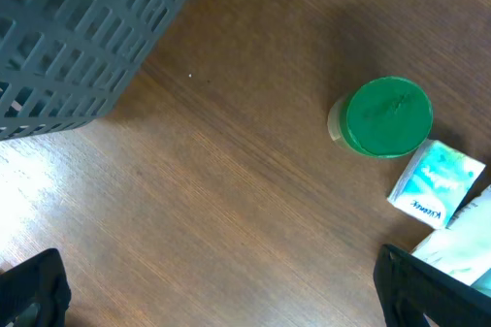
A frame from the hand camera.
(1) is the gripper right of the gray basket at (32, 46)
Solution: Yep.
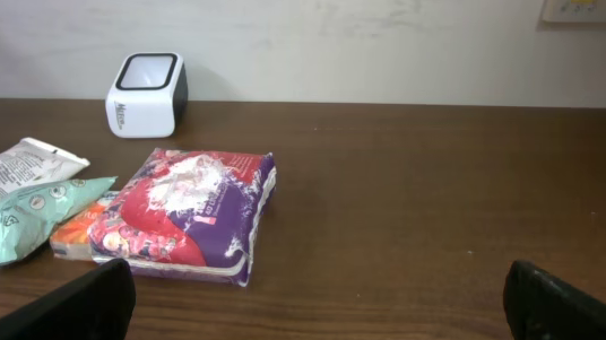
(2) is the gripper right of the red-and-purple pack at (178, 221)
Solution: Yep.
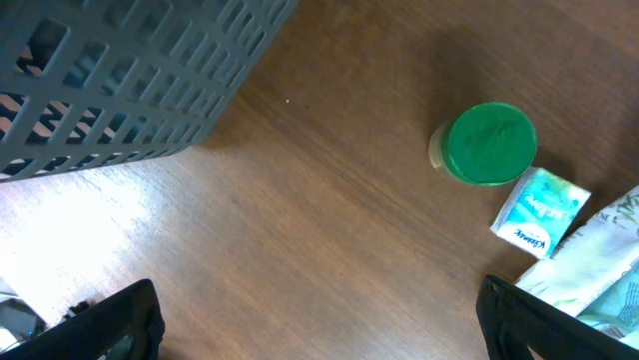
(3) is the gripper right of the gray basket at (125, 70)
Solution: Yep.
